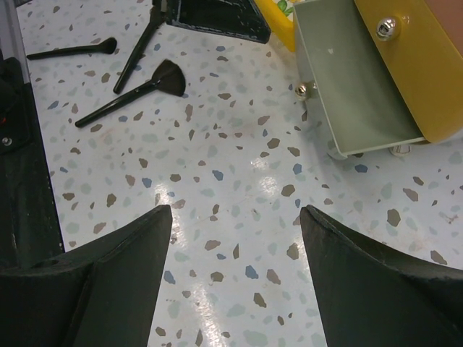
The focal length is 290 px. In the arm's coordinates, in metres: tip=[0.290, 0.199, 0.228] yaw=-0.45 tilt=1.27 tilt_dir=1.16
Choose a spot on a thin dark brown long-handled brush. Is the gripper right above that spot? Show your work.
Thin dark brown long-handled brush: pixel (168, 79)
Spot straight below the gripper: (259, 260)
Offset right in the image ~ -0.137 m
Offset up in the image ~ 0.276 m
Image right, in the arm's axes = (cos(yaw), sin(yaw)) = (cos(-0.45), sin(-0.45)) = (0.900, -0.435)
Image up, in the arm's axes = (-sin(yaw), cos(yaw)) = (0.435, 0.900)
Move = offset right * image right + offset up * image up = -0.137 * (0.900, -0.435) + 0.276 * (0.435, 0.900) = (-0.003, 0.308) m
New position = tip + move = (0.290, 0.199) + (-0.003, 0.308) = (0.287, 0.507) m
Length of the move = sqrt((-0.003)**2 + 0.308**2) = 0.308 m
Lined up (within 0.02 m)? 0.308 >= 0.02, so no
